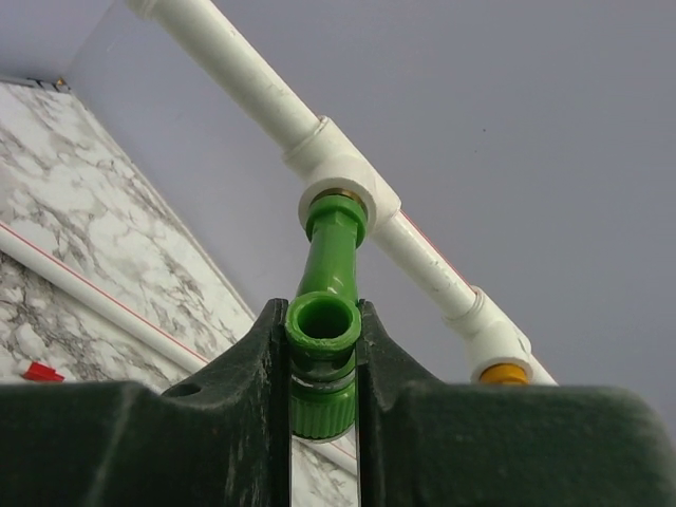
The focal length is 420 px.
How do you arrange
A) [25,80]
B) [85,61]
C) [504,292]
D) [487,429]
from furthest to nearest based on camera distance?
[85,61] > [25,80] > [504,292] > [487,429]

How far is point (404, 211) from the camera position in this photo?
64.6 centimetres

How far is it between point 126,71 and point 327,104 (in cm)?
38.0

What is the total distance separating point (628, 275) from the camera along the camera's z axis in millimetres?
577

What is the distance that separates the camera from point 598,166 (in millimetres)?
555

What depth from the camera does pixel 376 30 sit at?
23.34 inches

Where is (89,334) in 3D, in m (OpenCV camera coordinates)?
(-0.293, 0.091, 0.477)

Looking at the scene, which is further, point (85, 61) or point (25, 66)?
point (85, 61)

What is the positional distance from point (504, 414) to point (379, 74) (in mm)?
639

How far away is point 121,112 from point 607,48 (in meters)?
0.770

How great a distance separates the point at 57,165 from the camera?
598 millimetres

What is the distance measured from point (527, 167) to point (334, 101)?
0.986ft

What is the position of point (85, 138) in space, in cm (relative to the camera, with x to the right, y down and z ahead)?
(-42.6, -19.5, 68.1)

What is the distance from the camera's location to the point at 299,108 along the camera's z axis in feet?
0.653

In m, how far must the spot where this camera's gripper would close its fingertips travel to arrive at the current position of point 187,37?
0.133

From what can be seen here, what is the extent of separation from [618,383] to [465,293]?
52.4 centimetres

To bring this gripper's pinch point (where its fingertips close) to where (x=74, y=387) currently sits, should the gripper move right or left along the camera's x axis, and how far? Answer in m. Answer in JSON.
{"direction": "left", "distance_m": 0.016}

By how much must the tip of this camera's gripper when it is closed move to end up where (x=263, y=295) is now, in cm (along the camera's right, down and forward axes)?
(-13.5, 5.1, 60.4)

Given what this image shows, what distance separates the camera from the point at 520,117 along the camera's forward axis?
1.859ft

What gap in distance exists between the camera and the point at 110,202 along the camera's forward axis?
639 millimetres

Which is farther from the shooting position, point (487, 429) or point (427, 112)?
point (427, 112)

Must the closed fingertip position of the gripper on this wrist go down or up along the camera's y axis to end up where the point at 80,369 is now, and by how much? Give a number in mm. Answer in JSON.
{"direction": "down", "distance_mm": 103}

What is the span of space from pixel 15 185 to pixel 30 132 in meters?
0.121

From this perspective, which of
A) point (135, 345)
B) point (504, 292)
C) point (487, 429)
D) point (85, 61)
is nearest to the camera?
point (487, 429)

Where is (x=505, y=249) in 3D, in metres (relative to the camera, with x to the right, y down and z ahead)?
(0.244, -0.010, 0.615)

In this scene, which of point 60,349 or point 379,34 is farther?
point 379,34

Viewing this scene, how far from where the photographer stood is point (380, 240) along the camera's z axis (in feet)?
0.761
